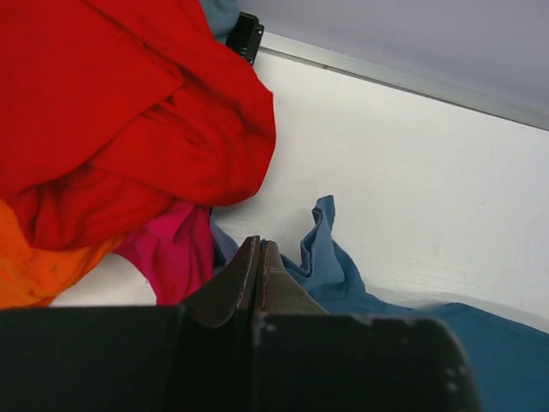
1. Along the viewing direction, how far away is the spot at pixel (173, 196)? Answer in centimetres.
It's about 24.5 centimetres away.
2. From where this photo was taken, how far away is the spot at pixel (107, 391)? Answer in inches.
It's 1.1 inches away.
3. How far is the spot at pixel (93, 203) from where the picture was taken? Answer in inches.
Maybe 8.7 inches.
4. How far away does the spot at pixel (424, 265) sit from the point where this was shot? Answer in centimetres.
Estimated at 35.6 centimetres.
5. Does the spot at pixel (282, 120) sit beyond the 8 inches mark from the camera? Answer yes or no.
Yes.
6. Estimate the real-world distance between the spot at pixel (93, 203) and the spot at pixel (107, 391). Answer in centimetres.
Around 21.9 centimetres.
